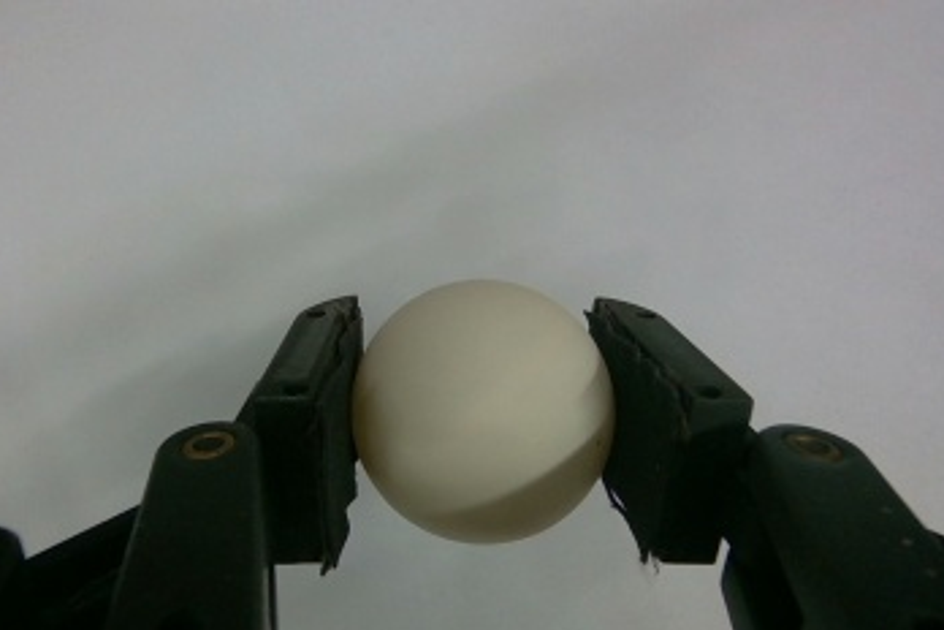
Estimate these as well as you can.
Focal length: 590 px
Checking: how far is the cream-white ball at x=484, y=414 from my camera right now (m)?
Answer:
roughly 0.082 m
What's the grasp width for the cream-white ball at x=484, y=414 (m)?
Answer:
roughly 0.039 m
